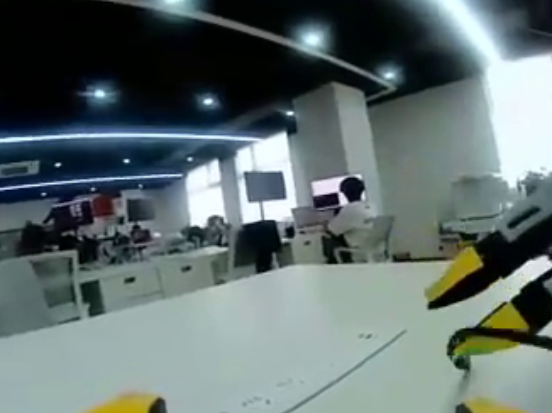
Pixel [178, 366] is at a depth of 37.0 cm.
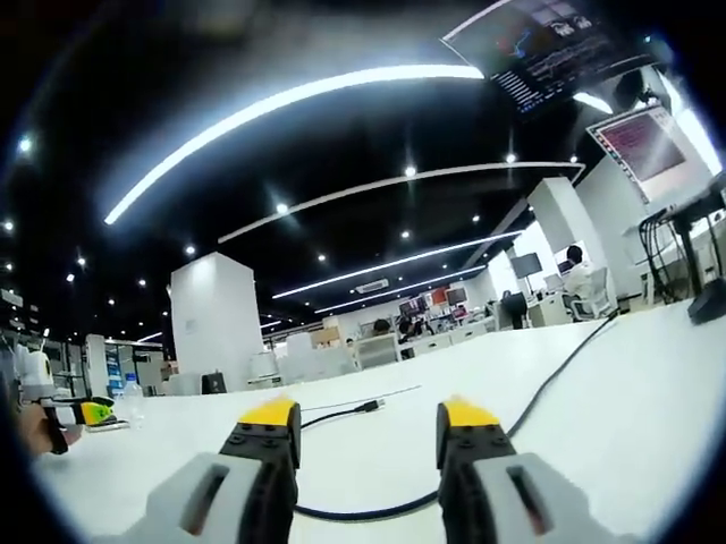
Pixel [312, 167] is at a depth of 246.0 cm.
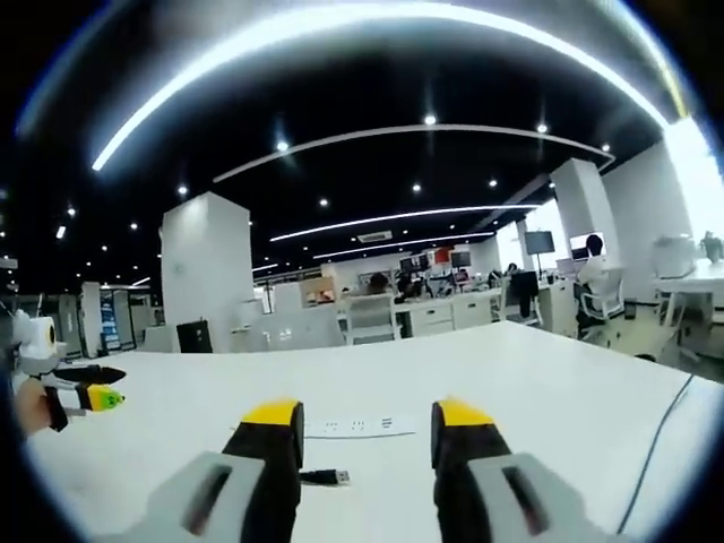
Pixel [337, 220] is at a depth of 470.4 cm.
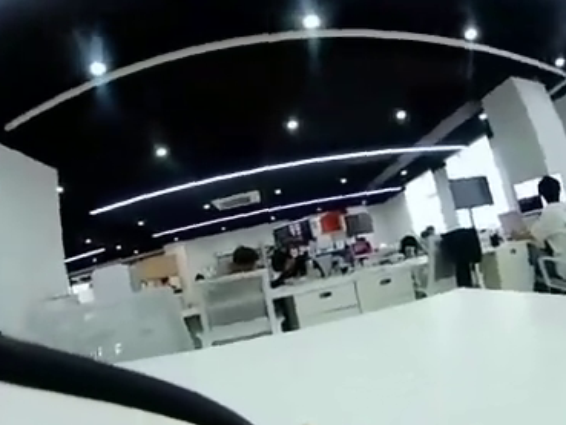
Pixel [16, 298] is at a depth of 182.4 cm.
